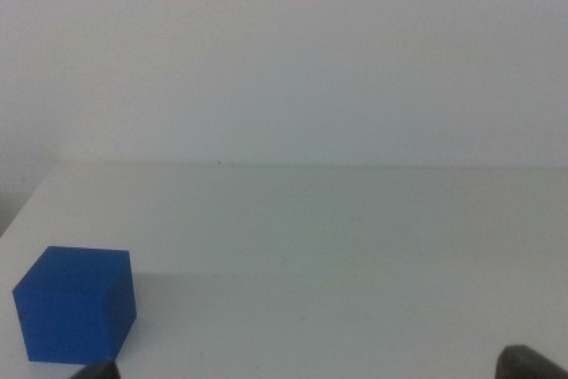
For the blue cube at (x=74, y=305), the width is 71 millimeters.
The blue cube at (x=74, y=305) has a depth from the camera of 344 millimeters.
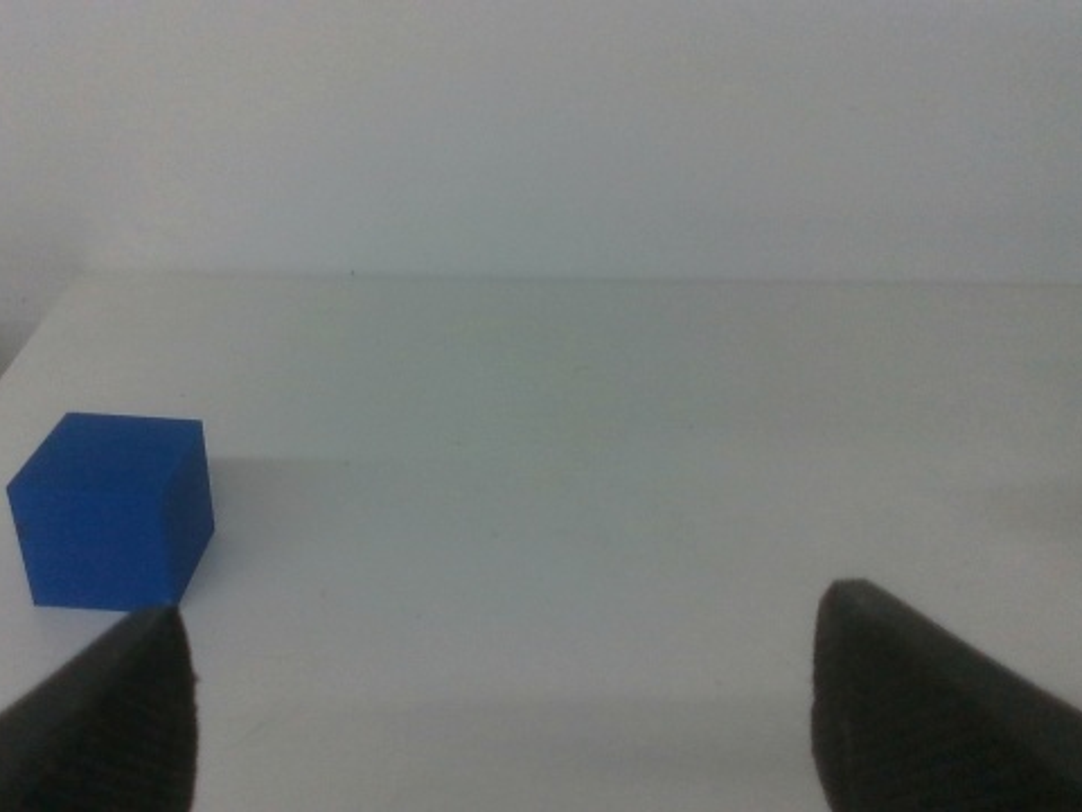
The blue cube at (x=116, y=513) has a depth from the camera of 343 millimeters.
